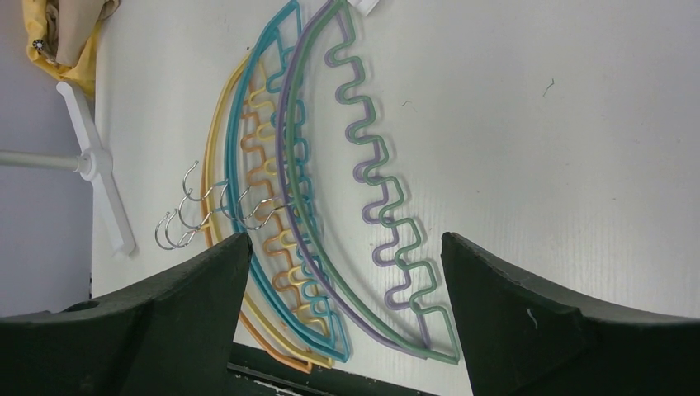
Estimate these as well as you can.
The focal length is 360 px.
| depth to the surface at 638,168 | 29 cm. |
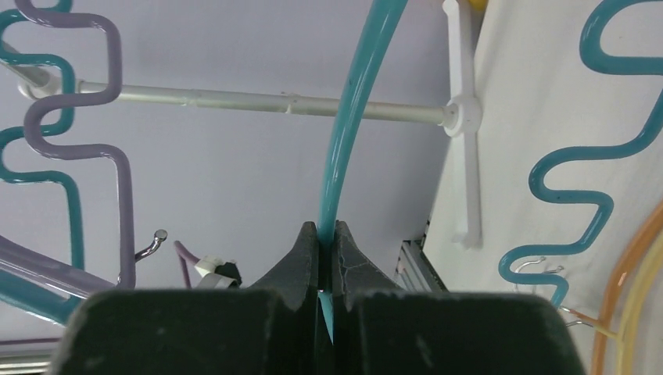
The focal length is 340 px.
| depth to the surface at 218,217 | 63 cm. |
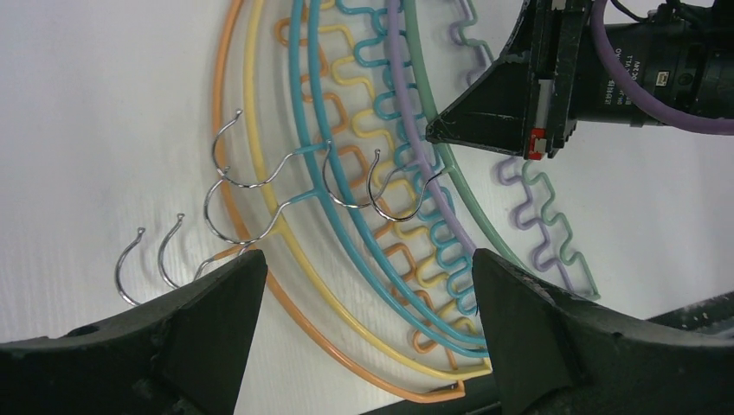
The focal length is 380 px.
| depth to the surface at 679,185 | 45 cm. |
